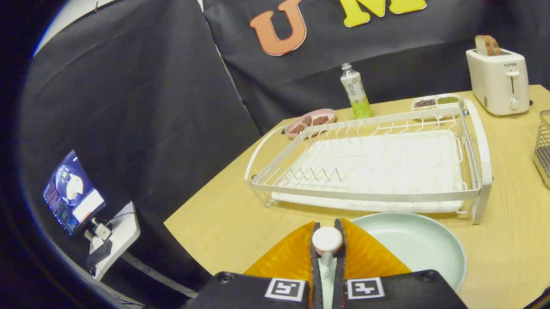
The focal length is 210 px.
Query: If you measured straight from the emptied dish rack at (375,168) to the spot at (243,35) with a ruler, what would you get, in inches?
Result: Approximately 38.3 inches.
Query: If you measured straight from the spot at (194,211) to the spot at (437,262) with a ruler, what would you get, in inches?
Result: Approximately 22.7 inches.
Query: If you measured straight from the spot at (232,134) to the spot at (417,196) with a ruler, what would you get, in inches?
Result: Approximately 39.9 inches.
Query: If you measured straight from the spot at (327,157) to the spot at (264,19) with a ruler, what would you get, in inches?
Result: Approximately 32.2 inches.
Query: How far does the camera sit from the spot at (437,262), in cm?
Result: Somewhere near 14.6 centimeters.
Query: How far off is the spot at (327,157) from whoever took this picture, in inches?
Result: Approximately 18.9 inches.
